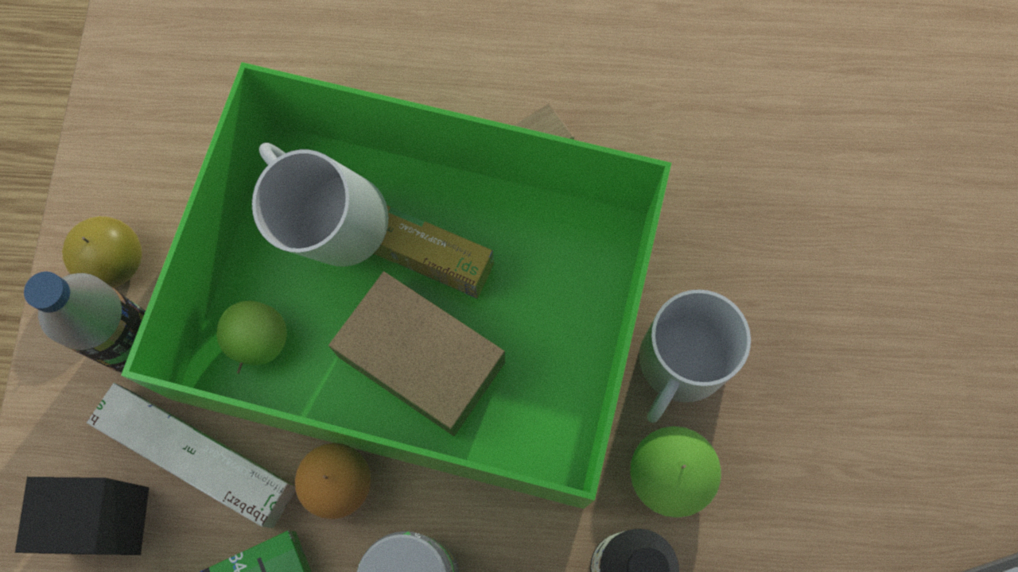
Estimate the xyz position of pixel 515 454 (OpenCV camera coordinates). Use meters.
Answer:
(0.006, 0.156, 0.867)

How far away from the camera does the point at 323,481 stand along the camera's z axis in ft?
2.64

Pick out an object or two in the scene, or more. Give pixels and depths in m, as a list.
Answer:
- box [192, 456]: 0.829 m

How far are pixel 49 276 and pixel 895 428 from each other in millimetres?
747

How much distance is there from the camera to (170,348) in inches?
33.16

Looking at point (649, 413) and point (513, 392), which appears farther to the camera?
point (513, 392)

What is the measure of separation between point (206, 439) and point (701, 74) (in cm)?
61.2

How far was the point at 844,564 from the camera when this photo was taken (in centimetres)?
84.1

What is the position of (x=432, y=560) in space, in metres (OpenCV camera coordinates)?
(-0.057, 0.205, 0.698)

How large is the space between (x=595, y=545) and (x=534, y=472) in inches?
3.35

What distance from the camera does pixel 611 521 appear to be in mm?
852

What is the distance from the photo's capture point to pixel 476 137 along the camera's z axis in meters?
0.87

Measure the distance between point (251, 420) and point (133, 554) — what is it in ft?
0.50

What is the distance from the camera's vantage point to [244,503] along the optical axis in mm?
818

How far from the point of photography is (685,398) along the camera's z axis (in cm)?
86.5

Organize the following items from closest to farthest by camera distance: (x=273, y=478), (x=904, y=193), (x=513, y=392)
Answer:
1. (x=273, y=478)
2. (x=513, y=392)
3. (x=904, y=193)

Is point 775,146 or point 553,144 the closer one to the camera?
point 553,144

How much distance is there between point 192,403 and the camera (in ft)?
2.83
